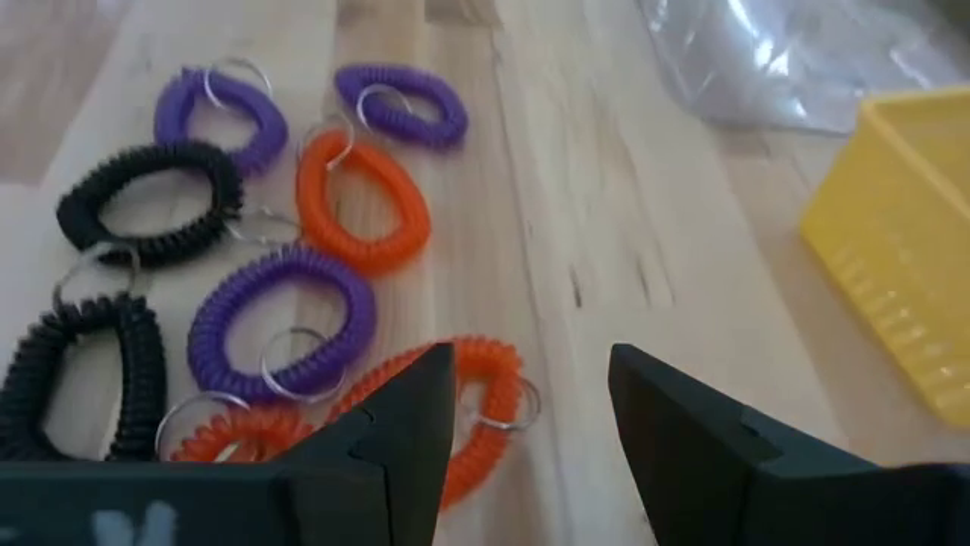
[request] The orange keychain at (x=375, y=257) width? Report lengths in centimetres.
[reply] roughly 5.3cm
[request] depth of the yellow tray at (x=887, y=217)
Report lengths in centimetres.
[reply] roughly 16.3cm
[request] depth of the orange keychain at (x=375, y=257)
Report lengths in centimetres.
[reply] roughly 16.3cm
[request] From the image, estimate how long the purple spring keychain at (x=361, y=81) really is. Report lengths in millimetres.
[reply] roughly 57mm
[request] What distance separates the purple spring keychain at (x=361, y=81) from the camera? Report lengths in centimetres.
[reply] roughly 20.5cm
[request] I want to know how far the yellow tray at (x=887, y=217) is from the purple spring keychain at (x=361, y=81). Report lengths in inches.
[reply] roughly 7.9in
